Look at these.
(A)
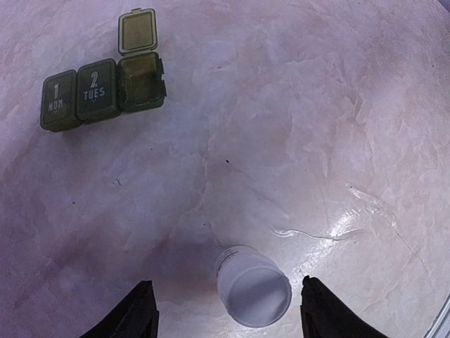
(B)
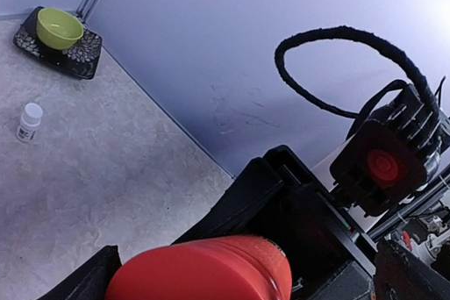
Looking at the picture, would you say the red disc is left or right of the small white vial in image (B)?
right
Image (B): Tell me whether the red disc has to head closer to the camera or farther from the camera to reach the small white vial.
farther
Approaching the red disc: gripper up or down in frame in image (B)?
up
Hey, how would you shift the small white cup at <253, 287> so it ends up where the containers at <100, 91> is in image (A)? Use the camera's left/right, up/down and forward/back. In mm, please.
90 mm left; 97 mm up; 44 mm forward
